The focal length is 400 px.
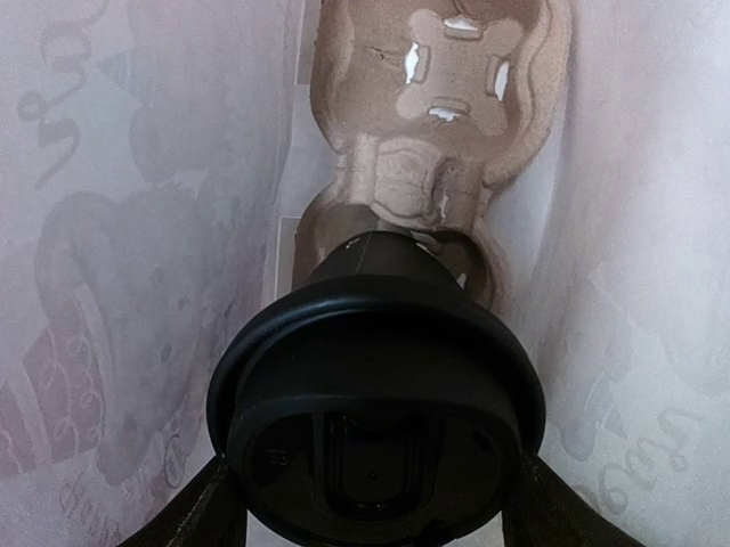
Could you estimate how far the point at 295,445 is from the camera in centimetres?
7.4

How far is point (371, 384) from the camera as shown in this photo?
6.8 centimetres

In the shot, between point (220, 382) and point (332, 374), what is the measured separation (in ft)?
0.102

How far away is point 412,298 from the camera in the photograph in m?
0.080

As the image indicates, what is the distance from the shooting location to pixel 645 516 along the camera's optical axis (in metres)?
0.161

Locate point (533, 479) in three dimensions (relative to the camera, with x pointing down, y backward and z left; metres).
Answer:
(0.041, -0.069, -0.033)

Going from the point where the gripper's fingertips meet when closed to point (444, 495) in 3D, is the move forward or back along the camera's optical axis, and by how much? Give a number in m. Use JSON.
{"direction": "back", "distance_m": 0.019}

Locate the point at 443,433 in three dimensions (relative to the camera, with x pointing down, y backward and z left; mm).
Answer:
(31, -72, -15)

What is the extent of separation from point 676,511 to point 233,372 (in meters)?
0.238

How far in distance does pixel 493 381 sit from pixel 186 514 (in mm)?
66

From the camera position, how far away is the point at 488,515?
0.079 m

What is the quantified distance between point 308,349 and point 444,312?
0.091 feet

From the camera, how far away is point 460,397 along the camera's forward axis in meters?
0.068

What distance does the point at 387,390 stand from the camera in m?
0.067

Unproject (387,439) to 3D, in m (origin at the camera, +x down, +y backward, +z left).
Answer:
(0.033, -0.076, -0.004)

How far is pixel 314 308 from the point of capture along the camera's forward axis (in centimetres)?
8.0

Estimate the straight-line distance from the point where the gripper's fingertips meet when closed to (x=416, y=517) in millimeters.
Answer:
20

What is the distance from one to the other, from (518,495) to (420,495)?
0.068ft

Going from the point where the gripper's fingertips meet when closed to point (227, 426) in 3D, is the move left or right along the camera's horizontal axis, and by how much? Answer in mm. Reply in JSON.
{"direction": "left", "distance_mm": 34}

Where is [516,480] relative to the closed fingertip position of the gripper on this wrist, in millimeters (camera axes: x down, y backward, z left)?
(-9, 23, -29)

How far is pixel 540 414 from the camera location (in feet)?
0.273

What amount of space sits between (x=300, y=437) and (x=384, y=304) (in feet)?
0.102
